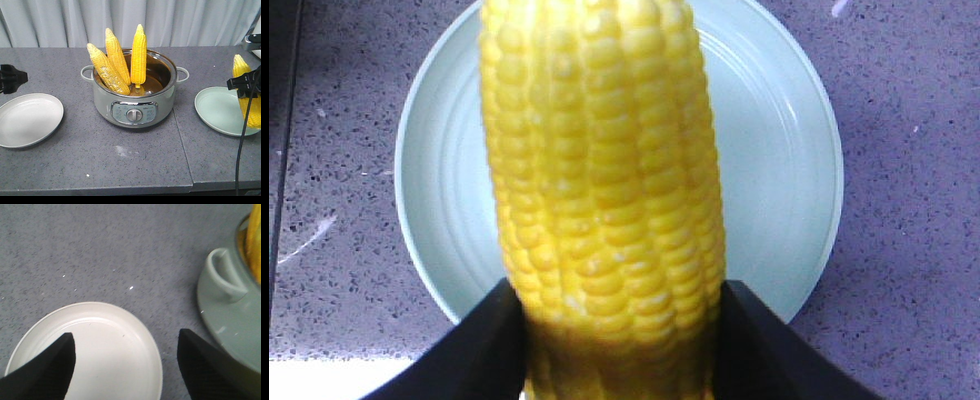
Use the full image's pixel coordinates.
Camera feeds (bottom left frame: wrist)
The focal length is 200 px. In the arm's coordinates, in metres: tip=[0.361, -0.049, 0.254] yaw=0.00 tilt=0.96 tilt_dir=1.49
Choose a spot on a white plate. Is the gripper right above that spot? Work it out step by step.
White plate: at (102, 367)
Where the gripper would land: (106, 390)
Gap right in the image ≈ -0.007 m
Gap up in the image ≈ 0.029 m
Image right, in the arm's axes = (cos(yaw), sin(yaw)) = (cos(0.00), sin(0.00)) = (1.000, 0.000)
Image up, in the arm's axes = (-sin(yaw), cos(yaw)) = (0.000, 1.000)
Move = gap right × image right + gap up × image up = -0.007 × (1.000, 0.000) + 0.029 × (0.000, 1.000) = (-0.007, 0.029) m
Target = tip + move = (0.361, -0.049) + (-0.007, 0.029) = (0.354, -0.020) m
Distance to move = √((-0.007)² + 0.029²) = 0.030 m
Lined up (within 0.02 m)? 0.030 ≥ 0.02, so no
